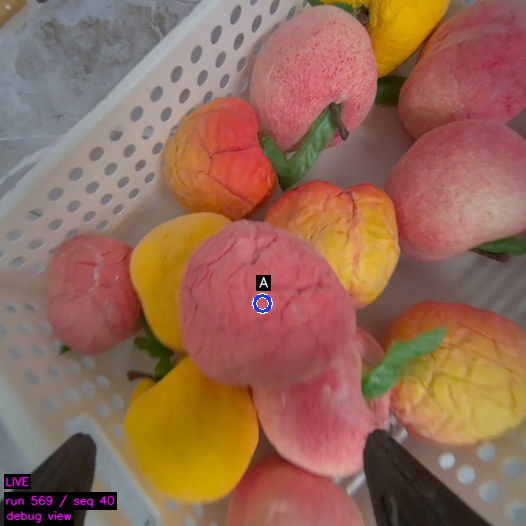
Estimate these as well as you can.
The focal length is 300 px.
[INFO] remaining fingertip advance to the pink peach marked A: 1.7 cm.
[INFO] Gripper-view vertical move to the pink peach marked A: Up.
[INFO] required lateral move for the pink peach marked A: Right.
